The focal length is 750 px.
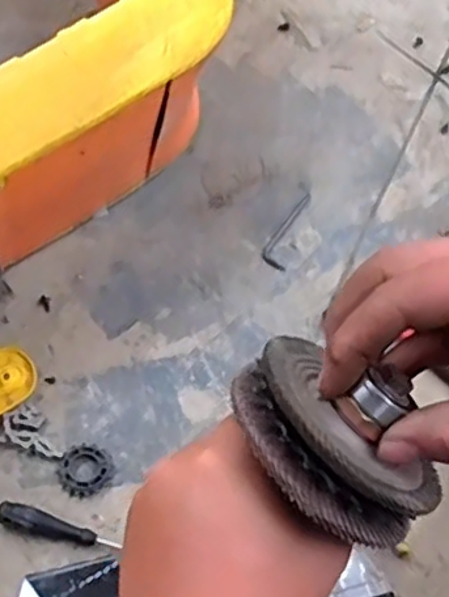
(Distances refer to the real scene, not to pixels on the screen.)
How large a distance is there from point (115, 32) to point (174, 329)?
0.35m

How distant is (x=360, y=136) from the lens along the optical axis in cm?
110.4

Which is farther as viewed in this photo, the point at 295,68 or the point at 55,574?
the point at 295,68

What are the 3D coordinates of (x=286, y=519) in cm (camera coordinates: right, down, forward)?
(2.4, 8.7, 28.5)

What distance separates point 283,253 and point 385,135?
0.24 meters

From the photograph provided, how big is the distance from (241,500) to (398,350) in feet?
0.31

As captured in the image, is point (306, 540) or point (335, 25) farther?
point (335, 25)

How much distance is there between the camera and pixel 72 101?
2.575ft

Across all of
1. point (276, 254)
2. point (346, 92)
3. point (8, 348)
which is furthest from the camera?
point (346, 92)

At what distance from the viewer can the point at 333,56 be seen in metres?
1.19

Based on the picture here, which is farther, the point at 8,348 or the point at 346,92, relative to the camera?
the point at 346,92

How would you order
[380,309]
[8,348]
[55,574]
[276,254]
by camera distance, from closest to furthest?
1. [380,309]
2. [55,574]
3. [8,348]
4. [276,254]

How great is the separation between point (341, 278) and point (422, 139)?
0.27 m

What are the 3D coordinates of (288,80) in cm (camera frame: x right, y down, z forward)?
(9.5, -32.2, 117.8)

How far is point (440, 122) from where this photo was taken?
1135mm

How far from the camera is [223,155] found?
3.696 feet

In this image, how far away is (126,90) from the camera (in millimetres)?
802

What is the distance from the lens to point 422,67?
1.18 m

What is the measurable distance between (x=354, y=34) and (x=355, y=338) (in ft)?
3.35

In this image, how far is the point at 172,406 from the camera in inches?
35.16

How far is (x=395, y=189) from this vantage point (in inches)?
42.19

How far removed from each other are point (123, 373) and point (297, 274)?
271 mm

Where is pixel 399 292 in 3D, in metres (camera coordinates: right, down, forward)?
(0.063, -0.001, 0.273)
